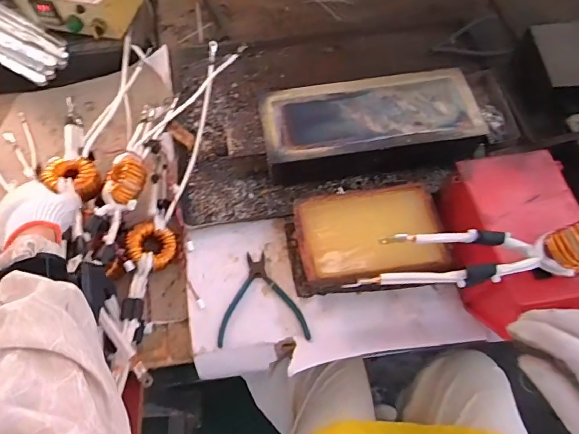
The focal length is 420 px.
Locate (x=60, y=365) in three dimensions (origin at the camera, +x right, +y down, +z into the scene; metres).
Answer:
(-0.175, 0.114, 0.315)

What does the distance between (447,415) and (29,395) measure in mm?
542

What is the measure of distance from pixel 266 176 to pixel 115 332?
1.094 feet

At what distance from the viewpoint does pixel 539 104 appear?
77.6cm

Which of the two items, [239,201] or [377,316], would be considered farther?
[239,201]

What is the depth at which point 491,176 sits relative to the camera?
0.584 metres

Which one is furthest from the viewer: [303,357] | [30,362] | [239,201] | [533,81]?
[533,81]

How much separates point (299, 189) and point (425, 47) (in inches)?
16.85

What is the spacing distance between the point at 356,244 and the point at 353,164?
171mm

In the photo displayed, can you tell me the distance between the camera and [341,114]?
2.179 ft

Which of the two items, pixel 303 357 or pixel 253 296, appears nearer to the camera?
pixel 303 357

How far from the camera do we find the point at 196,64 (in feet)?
2.774

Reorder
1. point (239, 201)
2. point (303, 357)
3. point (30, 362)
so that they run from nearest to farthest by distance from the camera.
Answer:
1. point (30, 362)
2. point (303, 357)
3. point (239, 201)

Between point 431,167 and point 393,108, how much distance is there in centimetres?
12.1

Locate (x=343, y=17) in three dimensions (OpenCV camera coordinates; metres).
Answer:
(0.118, -0.438, 0.924)

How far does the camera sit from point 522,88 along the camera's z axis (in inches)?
31.27

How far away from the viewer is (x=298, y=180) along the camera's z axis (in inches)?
27.90

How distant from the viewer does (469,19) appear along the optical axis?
2.921 ft

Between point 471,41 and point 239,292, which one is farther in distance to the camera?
point 471,41

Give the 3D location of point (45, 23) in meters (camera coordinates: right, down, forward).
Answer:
(-0.470, -0.371, 0.790)

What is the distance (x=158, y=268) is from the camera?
2.060 ft

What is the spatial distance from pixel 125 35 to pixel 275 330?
2.037 ft

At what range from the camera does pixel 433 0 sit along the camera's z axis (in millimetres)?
976
